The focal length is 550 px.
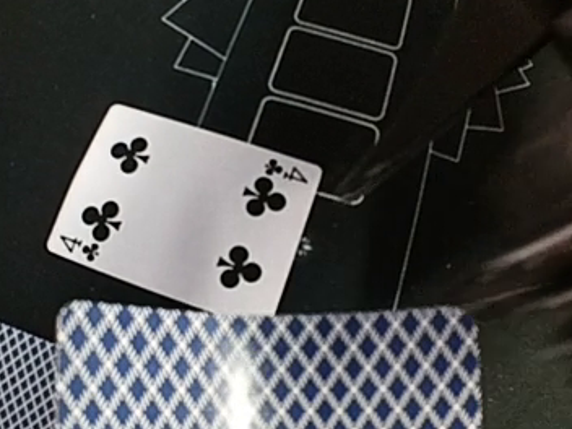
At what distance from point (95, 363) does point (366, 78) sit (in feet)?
0.569

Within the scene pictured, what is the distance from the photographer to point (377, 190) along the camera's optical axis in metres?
0.196

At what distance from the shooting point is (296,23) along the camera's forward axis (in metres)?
0.217

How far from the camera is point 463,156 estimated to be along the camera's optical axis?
202 mm

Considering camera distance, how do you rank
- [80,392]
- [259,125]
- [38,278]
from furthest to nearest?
[259,125] > [38,278] > [80,392]

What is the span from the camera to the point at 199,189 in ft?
0.632

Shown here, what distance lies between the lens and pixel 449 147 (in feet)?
0.666

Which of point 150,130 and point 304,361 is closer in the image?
point 304,361

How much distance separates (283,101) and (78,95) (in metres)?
0.081

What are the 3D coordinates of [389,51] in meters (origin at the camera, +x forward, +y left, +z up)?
(0.215, -0.042, 0.067)

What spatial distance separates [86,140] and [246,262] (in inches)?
3.04

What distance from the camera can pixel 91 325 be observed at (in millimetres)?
64

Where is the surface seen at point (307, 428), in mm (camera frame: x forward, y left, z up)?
(65, -3, -27)

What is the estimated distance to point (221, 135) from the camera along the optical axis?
200 mm

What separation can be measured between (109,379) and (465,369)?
47 millimetres

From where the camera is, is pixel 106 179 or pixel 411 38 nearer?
pixel 106 179

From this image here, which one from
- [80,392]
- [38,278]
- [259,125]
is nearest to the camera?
[80,392]

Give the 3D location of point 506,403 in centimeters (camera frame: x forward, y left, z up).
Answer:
(17.4, -7.8, -6.6)

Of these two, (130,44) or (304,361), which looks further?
(130,44)

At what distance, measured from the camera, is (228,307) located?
0.180 meters

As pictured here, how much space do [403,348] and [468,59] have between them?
0.074 m

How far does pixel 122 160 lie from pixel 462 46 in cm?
12.9

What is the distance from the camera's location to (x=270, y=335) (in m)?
0.068
